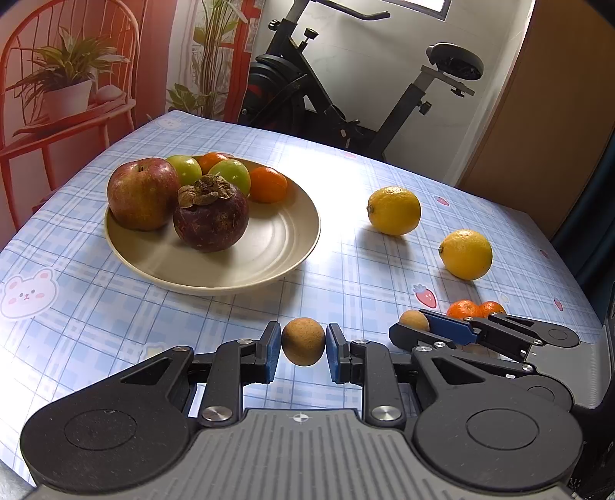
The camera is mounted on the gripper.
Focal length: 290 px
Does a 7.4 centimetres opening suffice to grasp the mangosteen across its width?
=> yes
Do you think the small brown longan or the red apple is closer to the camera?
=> the small brown longan
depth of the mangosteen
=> roughly 19.3 centimetres
